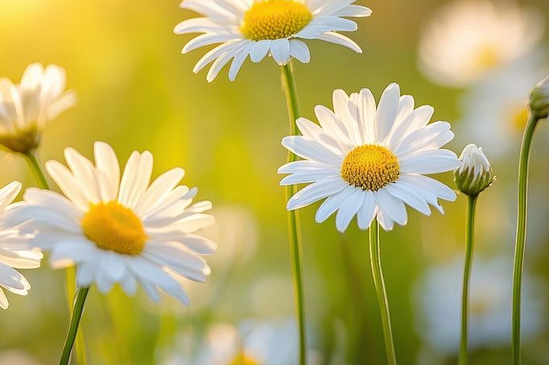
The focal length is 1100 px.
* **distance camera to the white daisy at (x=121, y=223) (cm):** 24.2
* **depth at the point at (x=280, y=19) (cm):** 28.1
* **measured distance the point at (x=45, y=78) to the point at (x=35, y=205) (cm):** 7.9
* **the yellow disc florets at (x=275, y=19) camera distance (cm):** 28.1
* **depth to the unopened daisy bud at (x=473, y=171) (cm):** 26.1
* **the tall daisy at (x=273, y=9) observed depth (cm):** 28.4
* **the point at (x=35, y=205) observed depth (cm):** 22.8
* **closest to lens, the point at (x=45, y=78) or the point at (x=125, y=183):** point at (x=125, y=183)
